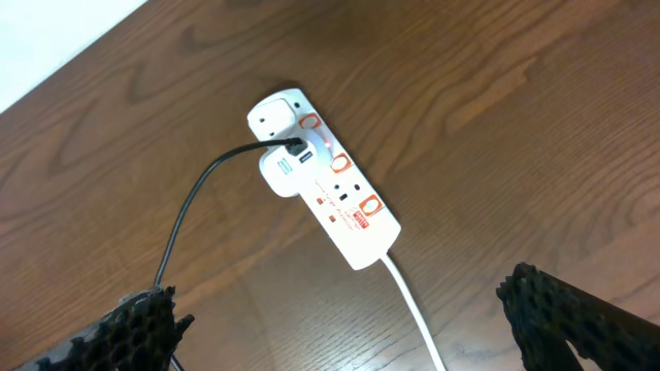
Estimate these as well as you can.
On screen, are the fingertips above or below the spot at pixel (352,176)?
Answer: In the shot, the fingertips are below the spot at pixel (352,176).
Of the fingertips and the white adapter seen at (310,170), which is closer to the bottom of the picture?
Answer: The fingertips are nearer the bottom of the picture than the white adapter seen at (310,170).
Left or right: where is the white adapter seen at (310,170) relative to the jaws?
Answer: The answer is left.
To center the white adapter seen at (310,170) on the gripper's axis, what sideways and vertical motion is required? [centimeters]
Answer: Go 1.7 cm left and 5.1 cm down.
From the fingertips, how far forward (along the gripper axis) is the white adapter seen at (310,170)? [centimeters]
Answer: That'd be 22.7 cm.
